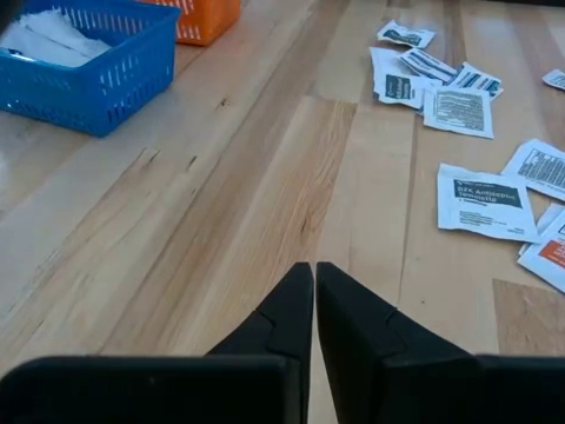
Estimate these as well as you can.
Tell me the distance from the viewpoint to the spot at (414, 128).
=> 28.4 cm
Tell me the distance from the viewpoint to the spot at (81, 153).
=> 26.2 cm
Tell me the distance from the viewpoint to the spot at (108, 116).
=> 26.6 cm
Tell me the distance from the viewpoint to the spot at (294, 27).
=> 42.1 cm
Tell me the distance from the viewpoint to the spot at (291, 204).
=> 22.8 cm
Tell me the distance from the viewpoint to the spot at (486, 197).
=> 23.0 cm
